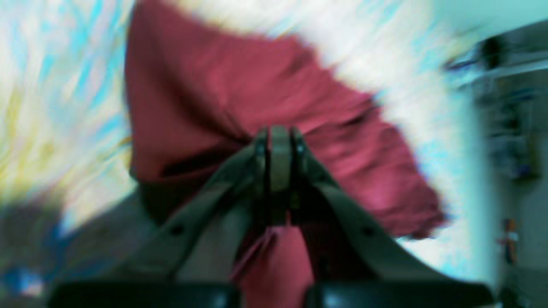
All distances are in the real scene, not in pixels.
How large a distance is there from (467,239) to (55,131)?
85.4 cm

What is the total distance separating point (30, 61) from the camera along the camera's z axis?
130mm

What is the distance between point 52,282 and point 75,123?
9.1 cm

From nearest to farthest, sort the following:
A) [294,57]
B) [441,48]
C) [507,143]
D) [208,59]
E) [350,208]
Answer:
[350,208] < [208,59] < [294,57] < [441,48] < [507,143]

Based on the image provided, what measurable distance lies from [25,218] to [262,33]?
23.2 centimetres

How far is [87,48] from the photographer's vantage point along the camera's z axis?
0.482ft

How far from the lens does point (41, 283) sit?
0.12 m

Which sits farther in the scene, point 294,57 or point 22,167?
point 294,57

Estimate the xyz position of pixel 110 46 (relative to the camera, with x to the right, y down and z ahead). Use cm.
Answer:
(-11.3, -7.4, 15.5)

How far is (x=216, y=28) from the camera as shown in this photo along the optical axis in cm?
20.7

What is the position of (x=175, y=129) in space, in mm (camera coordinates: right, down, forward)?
(-77, -20, 174)

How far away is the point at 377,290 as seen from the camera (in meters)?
0.04

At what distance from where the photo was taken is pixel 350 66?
342 millimetres

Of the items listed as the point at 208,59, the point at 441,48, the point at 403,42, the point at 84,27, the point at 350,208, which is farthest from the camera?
the point at 441,48

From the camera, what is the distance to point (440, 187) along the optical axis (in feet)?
1.75

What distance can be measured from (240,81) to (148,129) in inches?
3.71

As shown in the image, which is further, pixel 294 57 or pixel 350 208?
pixel 294 57

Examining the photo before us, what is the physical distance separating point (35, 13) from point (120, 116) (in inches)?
2.83

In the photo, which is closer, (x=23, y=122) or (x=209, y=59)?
(x=23, y=122)

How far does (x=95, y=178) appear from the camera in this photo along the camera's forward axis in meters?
0.14

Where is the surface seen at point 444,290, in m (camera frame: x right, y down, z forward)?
(0.027, 0.022, 0.038)

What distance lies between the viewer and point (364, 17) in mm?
385

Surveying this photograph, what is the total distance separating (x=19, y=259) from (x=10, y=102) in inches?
3.32
